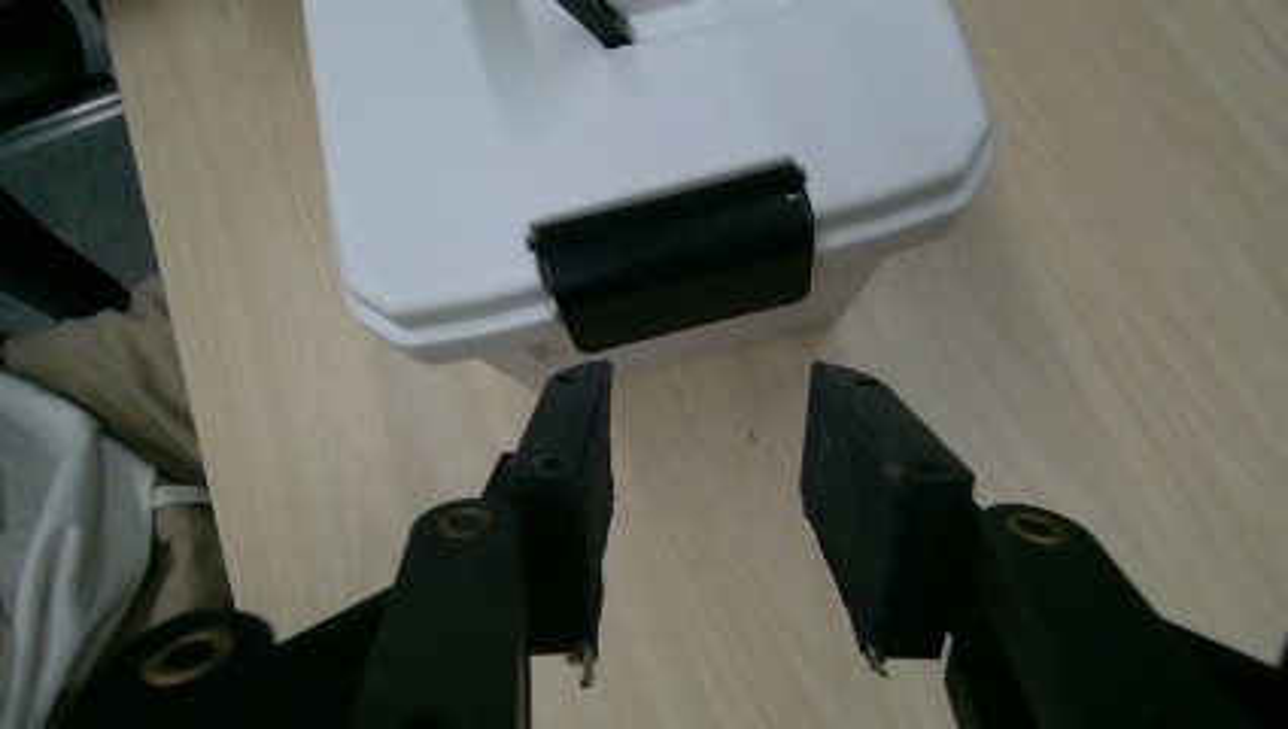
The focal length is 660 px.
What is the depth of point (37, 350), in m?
0.43
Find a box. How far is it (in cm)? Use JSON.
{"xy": [609, 138], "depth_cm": 16.9}
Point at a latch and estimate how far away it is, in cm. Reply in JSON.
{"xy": [678, 274], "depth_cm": 16.5}
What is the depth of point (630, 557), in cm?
29.1
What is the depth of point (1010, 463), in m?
0.29
